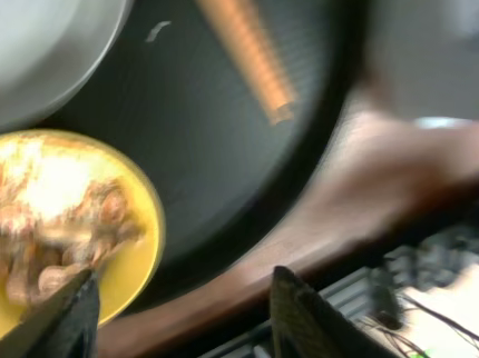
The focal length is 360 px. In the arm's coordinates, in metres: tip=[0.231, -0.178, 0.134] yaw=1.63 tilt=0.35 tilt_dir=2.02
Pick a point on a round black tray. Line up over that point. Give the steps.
Round black tray: at (166, 102)
Going straight down, the gripper lands at: (112, 141)
Offset right in the image ~ 0.035 m
Offset up in the image ~ 0.023 m
Image right, in the arm's axes = (cos(yaw), sin(yaw)) = (cos(1.63), sin(1.63)) = (-0.059, 0.998)
Image up, in the arm's axes = (-sin(yaw), cos(yaw)) = (-0.998, -0.059)
Move = offset right * image right + offset up * image up = 0.035 * (-0.059, 0.998) + 0.023 * (-0.998, -0.059) = (-0.025, 0.034) m
Goal = tip + move = (0.231, -0.178) + (-0.025, 0.034) = (0.206, -0.144) m
Distance to move = sqrt((-0.025)**2 + 0.034**2) = 0.042 m
Lined up before the move (within 0.02 m)? 0.042 >= 0.02, so no
